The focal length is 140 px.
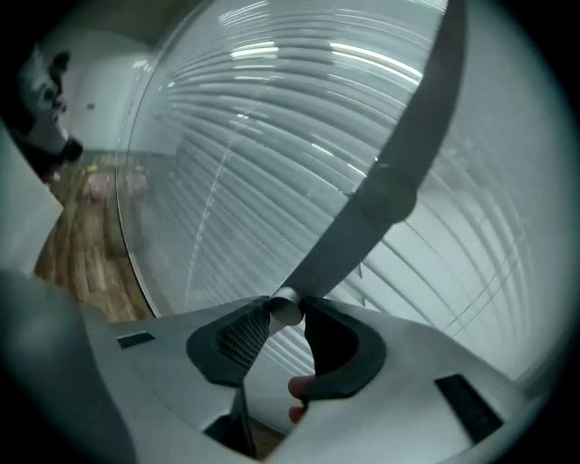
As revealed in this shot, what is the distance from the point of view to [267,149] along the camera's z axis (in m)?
0.123

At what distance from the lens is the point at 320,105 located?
95mm

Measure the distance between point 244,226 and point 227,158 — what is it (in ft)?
0.283

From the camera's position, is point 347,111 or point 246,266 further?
point 246,266

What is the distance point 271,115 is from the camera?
115mm

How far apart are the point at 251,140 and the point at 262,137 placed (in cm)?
1.4

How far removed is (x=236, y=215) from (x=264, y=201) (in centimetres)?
4.1

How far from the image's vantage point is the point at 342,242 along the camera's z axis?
100 mm

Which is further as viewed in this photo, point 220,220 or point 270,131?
point 220,220

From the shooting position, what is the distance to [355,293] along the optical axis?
0.387 feet

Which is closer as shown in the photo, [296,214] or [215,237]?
[296,214]

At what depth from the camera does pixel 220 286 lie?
18.9 centimetres

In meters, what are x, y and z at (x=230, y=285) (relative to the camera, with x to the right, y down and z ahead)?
(-0.083, 0.078, 0.177)

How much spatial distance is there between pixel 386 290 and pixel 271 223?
0.129 metres

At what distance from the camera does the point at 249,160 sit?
13.4cm

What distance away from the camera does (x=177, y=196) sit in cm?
21.4

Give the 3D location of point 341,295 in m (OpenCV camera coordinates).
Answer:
(0.052, 0.066, 0.125)
